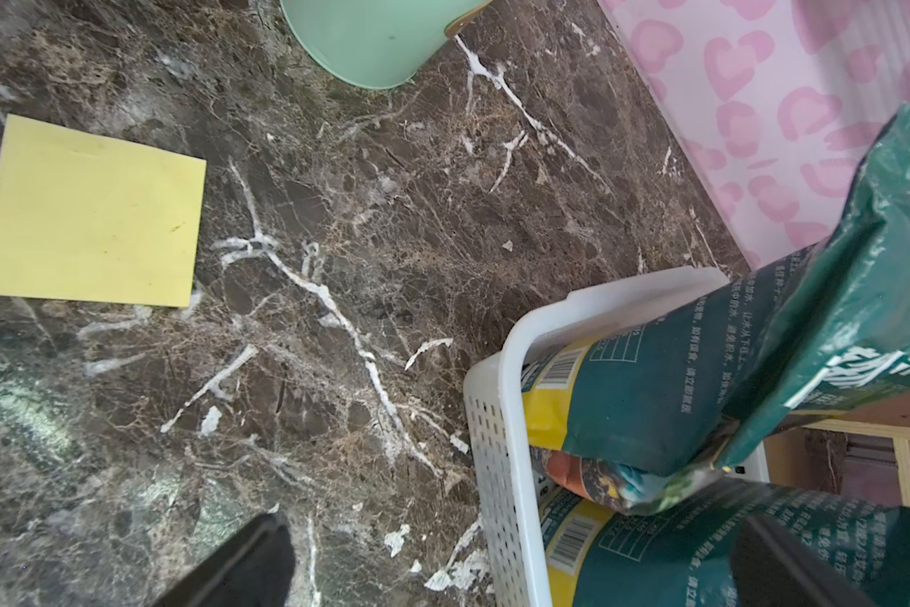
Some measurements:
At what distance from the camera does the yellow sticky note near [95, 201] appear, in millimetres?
About 233 millimeters.

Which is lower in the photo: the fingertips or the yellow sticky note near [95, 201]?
The fingertips.

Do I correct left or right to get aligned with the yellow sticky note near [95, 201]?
Left.

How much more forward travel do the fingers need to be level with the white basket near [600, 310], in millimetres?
About 190 millimeters.

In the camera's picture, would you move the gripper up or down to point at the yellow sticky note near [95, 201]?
Up.

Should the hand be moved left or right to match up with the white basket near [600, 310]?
Right.

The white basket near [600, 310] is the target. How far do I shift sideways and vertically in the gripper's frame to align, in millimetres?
Right 55 millimeters; down 64 millimeters.

